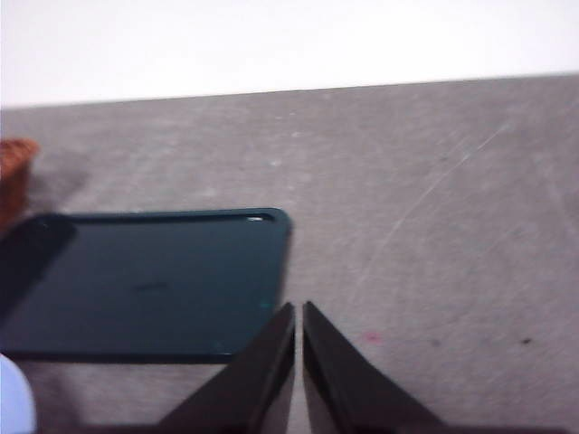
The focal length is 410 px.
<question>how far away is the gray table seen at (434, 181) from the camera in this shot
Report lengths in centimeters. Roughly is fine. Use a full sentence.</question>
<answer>The distance between the lens and the gray table seen at (434, 181) is 40 centimeters.</answer>
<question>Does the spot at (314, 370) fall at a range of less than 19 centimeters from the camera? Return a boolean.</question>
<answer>True</answer>
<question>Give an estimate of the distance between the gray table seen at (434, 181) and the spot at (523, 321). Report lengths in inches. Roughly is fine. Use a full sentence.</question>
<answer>The direct distance between the gray table seen at (434, 181) and the spot at (523, 321) works out to 7 inches.</answer>
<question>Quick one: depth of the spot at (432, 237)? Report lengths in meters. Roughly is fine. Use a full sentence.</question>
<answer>From the lens, the spot at (432, 237) is about 0.33 meters away.</answer>
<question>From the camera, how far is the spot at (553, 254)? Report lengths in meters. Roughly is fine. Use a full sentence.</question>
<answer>In this image, the depth of the spot at (553, 254) is roughly 0.30 meters.</answer>
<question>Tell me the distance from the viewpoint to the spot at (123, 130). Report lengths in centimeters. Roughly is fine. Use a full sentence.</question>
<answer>The distance between the lens and the spot at (123, 130) is 60 centimeters.</answer>
